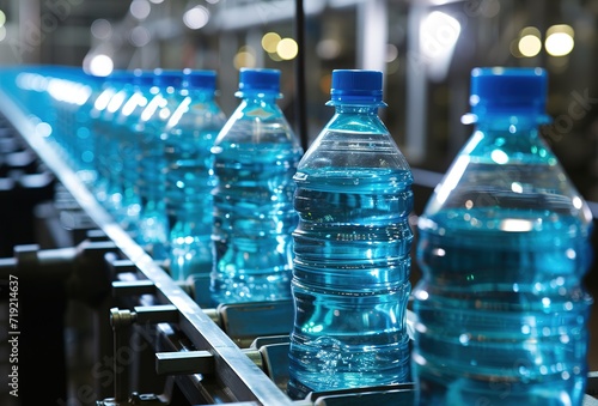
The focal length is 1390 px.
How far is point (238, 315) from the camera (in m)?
0.818
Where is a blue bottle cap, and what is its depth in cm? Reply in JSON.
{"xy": [507, 91], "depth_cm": 57.9}
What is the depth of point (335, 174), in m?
0.782
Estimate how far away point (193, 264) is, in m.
1.004
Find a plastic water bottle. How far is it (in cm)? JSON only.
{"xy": [351, 249], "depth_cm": 78.0}
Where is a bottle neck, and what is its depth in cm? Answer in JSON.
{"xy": [510, 122], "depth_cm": 59.9}
